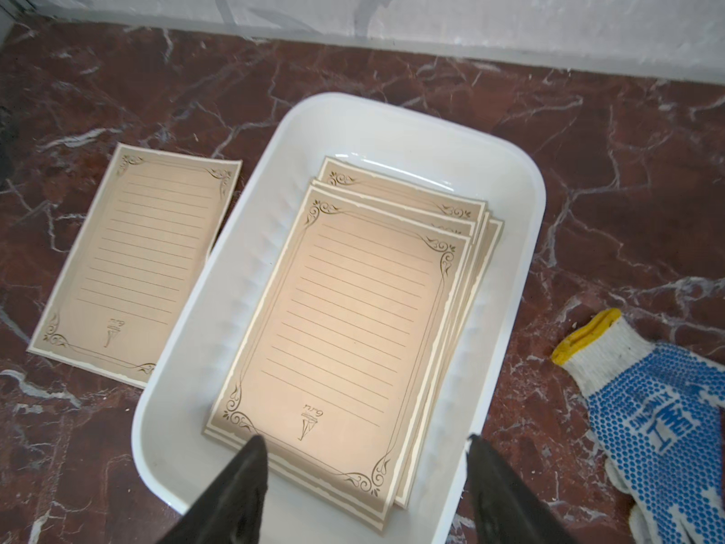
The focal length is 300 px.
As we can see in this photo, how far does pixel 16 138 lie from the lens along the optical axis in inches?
17.12

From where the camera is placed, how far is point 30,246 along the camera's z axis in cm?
38.7

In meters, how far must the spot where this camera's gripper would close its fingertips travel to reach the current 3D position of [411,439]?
0.206

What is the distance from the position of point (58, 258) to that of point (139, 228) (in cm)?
10.8

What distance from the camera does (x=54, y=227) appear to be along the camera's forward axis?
38.9 cm

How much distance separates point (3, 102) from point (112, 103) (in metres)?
0.185

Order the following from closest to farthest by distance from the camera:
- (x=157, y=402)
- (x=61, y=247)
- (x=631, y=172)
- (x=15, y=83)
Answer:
(x=157, y=402) < (x=631, y=172) < (x=61, y=247) < (x=15, y=83)

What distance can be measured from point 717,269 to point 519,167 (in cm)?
21.8

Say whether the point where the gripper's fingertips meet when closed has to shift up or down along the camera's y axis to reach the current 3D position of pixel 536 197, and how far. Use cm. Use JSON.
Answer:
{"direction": "up", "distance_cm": 10.9}

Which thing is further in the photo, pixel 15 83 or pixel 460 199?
pixel 15 83

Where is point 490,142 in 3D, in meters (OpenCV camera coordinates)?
(0.112, -0.106, 0.267)

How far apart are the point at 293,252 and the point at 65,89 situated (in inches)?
17.17

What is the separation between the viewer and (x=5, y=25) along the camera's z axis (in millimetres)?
501

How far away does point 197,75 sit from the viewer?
0.422 m

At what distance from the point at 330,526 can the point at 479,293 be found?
23.2 centimetres

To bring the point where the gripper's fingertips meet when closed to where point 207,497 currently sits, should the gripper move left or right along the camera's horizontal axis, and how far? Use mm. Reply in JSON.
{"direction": "left", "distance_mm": 37}

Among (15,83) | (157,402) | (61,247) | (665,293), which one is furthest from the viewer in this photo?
(15,83)

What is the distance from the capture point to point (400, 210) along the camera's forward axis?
13.05 inches

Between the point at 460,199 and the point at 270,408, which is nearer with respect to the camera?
the point at 270,408

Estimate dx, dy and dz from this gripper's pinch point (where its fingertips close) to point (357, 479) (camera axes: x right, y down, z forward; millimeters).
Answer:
(-6, 123, 179)

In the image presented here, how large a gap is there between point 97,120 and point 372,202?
40.4cm

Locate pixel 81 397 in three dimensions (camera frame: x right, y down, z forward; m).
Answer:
(-0.304, 0.126, 0.331)

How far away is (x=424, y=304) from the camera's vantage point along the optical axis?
30.4 cm

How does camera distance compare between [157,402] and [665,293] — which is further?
[665,293]

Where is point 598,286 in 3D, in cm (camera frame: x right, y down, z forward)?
(22.9, 1.3, 29.5)

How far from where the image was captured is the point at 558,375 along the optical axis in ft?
0.923

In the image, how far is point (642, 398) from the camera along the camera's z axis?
0.261 metres
